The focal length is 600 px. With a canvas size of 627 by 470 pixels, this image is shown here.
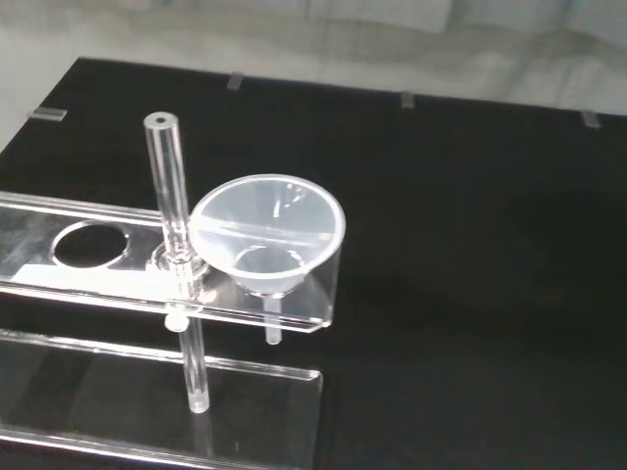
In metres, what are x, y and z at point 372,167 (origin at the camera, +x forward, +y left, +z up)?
(0.766, -0.072, 0.088)

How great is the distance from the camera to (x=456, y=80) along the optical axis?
1193mm

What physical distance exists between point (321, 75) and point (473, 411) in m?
0.84

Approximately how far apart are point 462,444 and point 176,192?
325 mm

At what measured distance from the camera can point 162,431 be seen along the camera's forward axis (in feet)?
1.59

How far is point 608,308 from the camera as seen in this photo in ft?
2.04

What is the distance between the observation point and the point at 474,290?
0.63 meters

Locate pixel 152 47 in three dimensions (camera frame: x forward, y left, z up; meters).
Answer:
(1.192, 0.324, 0.374)

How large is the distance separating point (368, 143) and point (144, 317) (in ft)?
1.28

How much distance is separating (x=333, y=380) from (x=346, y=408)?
0.03 m

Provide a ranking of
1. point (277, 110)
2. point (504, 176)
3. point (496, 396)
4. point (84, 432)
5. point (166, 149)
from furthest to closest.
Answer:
point (277, 110) → point (504, 176) → point (496, 396) → point (84, 432) → point (166, 149)

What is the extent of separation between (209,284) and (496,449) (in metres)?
0.29

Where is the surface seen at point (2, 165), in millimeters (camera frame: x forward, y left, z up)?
(711, 369, 83)

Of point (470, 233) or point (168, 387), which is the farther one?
point (470, 233)

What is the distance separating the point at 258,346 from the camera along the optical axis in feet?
1.82

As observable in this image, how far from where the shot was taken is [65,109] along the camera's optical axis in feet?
2.65

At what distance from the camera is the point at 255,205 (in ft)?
1.24

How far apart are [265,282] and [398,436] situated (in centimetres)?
24.2

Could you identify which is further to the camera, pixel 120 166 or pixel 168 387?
pixel 120 166

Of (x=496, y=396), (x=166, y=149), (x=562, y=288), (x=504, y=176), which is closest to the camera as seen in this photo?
(x=166, y=149)

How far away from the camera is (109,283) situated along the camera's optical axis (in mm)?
358

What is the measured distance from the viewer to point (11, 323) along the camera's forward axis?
0.55 meters

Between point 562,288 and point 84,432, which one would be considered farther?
point 562,288
